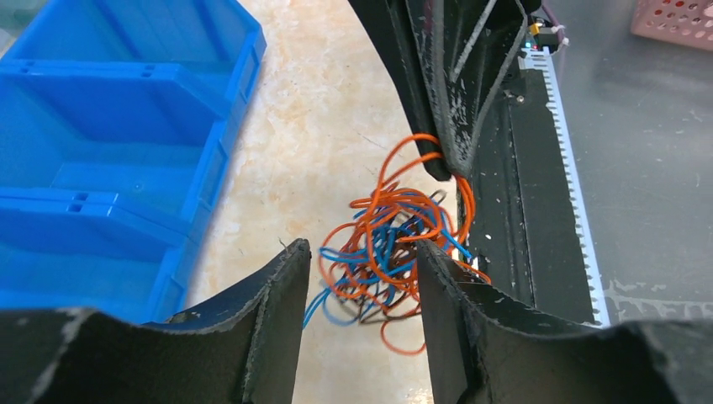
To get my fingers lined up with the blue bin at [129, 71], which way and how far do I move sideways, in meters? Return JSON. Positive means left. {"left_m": 0.237}
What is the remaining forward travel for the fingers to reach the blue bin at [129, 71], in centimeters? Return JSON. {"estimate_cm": 25.5}
